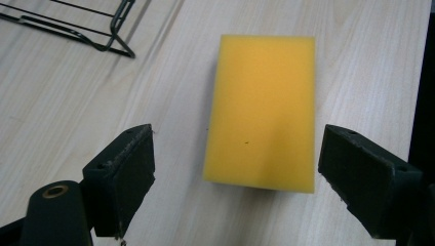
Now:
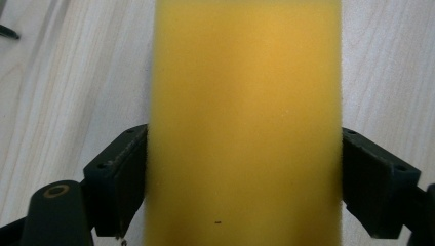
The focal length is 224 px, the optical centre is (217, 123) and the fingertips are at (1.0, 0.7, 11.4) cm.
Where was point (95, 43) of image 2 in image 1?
[177, 61]
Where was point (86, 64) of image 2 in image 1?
[171, 71]
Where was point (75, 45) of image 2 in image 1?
[166, 61]
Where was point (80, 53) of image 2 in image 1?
[168, 65]
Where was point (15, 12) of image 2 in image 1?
[135, 44]
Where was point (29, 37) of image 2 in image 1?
[140, 57]
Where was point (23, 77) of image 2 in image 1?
[134, 78]
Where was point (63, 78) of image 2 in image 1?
[156, 79]
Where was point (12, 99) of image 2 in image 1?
[126, 91]
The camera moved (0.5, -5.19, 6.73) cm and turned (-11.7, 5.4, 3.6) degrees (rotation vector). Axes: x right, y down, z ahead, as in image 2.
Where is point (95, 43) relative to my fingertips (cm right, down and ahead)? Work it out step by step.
Match in image 1: (177, 61)
Lens distortion: small
Without the rotation = (177, 61) rotated by (11.7, -5.4, -3.6) degrees = (145, 10)
Parallax in x = 145 - 95 = 50 px
Pixels from centre = 145 - 217 = -72 px
Depth = (focal length × move right - pixels from centre × move ahead) / parallax = (224 × 0.5 - (-72) × 6.73) / 50 = (112 - (-484.56)) / 50 = 596.56 / 50 = 11.9 cm
Right of the camera = (x - centre x) × depth / focal length = (95 - 217) × 11.9 / 224 = -6.5 cm
Down from the camera = (y - centre y) × depth / focal length = (43 - 123) × 11.9 / 224 = -4.2 cm
From the fingertips = (right, down, depth) - fingertips = (-6.5, -4.2, 11.9) - (1.0, 0.7, 11.4) = (-7.5, -4.9, 0.5) cm
Between the fingers? no
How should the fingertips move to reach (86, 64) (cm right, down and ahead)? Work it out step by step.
Match in image 1: (171, 71)
Lens distortion: small
Without the rotation = (171, 71) rotated by (11.7, -5.4, -3.6) degrees = (139, 22)
Parallax in x = 139 - 86 = 53 px
Pixels from centre = 139 - 217 = -78 px
Depth = (focal length × move right - pixels from centre × move ahead) / parallax = (224 × 0.5 - (-78) × 6.73) / 53 = (112 - (-524.94)) / 53 = 636.94 / 53 = 12.0 cm
Right of the camera = (x - centre x) × depth / focal length = (86 - 217) × 12.0 / 224 = -7.0 cm
Down from the camera = (y - centre y) × depth / focal length = (64 - 123) × 12.0 / 224 = -3.2 cm
From the fingertips = (right, down, depth) - fingertips = (-7.0, -3.2, 12.0) - (1.0, 0.7, 11.4) = (-8.0, -3.9, 0.6) cm
Between the fingers? no
